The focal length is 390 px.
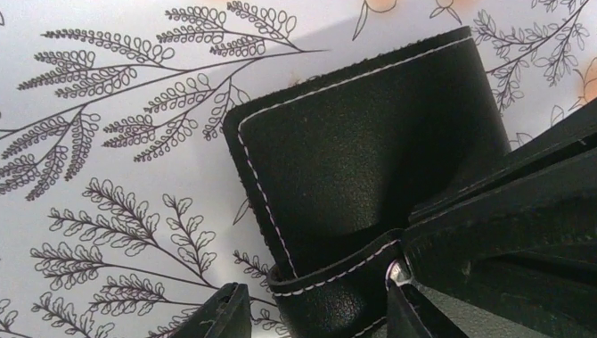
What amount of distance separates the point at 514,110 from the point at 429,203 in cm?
6.0

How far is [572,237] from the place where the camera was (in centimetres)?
6.4

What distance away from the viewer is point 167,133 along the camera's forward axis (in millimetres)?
100

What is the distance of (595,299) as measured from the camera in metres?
0.076

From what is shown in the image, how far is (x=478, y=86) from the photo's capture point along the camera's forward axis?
105 mm

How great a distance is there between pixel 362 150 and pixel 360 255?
0.085 ft

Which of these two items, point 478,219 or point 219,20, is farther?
point 219,20

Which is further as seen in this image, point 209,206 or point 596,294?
point 209,206

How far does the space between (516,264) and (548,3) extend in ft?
0.324

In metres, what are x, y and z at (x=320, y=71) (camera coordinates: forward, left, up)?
(0.110, -0.006, 0.028)

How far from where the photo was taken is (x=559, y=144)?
7.4 cm

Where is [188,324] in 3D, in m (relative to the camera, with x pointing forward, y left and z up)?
(0.072, 0.020, -0.029)

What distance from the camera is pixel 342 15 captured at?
0.365 ft

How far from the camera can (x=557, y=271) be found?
8.3cm

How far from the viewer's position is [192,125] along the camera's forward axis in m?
0.102

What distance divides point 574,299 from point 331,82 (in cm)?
7.1

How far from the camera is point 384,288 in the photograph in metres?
0.095

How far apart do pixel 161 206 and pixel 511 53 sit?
0.121m

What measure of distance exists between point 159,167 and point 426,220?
6.8cm

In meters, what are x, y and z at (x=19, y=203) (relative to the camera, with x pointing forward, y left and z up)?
(0.093, 0.066, -0.008)
